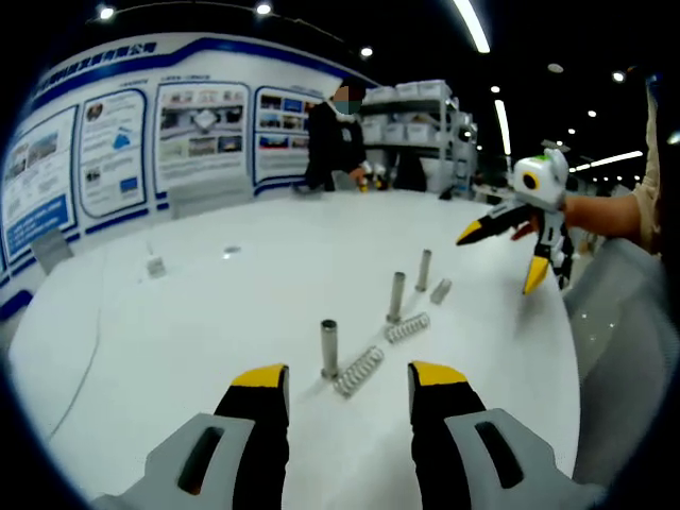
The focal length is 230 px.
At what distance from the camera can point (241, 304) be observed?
0.262m

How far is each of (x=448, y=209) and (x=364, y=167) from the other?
729 mm

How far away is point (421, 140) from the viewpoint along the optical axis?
2.193 m

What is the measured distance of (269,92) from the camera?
1.785 metres

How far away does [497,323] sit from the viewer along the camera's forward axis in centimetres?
22.3

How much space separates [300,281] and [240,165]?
206.4cm

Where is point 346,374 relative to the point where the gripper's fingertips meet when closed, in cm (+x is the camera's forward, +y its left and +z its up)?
(5.8, 0.0, -3.8)

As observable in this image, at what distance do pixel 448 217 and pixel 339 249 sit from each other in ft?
1.859

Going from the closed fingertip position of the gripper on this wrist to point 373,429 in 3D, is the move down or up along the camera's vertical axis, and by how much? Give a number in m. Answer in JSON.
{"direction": "down", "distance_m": 0.060}

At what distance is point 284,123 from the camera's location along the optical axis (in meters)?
2.067

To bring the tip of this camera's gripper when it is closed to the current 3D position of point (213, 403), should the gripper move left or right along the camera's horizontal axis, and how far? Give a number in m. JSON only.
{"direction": "left", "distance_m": 0.107}

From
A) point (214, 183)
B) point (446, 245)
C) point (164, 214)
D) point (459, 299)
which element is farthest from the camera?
point (164, 214)

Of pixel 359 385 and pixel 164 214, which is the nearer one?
pixel 359 385

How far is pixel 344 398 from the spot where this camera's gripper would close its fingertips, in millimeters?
60

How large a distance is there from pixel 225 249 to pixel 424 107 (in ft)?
8.839

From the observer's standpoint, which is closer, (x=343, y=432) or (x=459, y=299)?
(x=343, y=432)

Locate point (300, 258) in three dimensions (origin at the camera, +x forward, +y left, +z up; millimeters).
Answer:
(396, 76, 3)

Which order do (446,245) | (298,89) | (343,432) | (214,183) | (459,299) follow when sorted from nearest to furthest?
(343,432)
(459,299)
(446,245)
(214,183)
(298,89)

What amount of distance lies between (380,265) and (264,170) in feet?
7.062

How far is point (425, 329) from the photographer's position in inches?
8.89

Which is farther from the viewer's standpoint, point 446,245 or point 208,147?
point 208,147

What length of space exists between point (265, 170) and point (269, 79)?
1.055m

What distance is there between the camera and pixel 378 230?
0.584 meters

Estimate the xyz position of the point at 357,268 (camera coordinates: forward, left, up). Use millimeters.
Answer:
(365, -23, -13)

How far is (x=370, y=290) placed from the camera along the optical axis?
11.92 inches

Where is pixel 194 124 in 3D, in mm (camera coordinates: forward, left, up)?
(1395, 1301, 1192)

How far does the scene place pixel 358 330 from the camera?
8.97 inches
